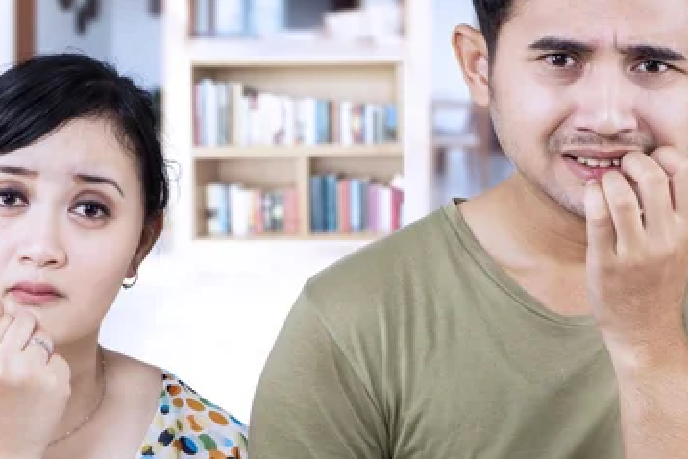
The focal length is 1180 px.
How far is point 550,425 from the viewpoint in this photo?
1.15 metres

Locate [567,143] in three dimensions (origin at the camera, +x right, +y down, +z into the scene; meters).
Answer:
(0.21, -0.08, 1.12)

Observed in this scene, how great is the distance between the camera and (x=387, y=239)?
4.05ft

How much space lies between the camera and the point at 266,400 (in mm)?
1148

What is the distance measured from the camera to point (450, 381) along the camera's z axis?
1.14 meters

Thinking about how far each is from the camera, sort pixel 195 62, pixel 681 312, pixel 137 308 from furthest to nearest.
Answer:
pixel 195 62 > pixel 137 308 > pixel 681 312

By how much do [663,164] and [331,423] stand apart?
390 millimetres

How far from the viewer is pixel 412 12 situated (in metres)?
6.58

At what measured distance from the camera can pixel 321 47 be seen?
6.50m

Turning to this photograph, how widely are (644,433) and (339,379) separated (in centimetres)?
29

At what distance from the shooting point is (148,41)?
1458cm

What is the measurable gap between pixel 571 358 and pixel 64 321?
49 centimetres

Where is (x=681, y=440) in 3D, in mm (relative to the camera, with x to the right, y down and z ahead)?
(289, 181, 1020)

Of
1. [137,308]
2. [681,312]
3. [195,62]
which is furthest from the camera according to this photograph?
[195,62]

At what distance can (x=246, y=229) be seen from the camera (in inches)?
256

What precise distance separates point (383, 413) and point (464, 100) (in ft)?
38.6

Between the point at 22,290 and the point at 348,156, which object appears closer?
the point at 22,290

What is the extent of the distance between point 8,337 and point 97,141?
231 millimetres

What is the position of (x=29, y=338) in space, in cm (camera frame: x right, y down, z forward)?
(-27, 9, 100)

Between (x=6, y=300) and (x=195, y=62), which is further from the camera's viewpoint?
(x=195, y=62)

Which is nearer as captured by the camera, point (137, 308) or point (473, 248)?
point (473, 248)

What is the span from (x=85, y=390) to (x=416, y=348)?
33 centimetres

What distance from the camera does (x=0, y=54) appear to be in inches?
351
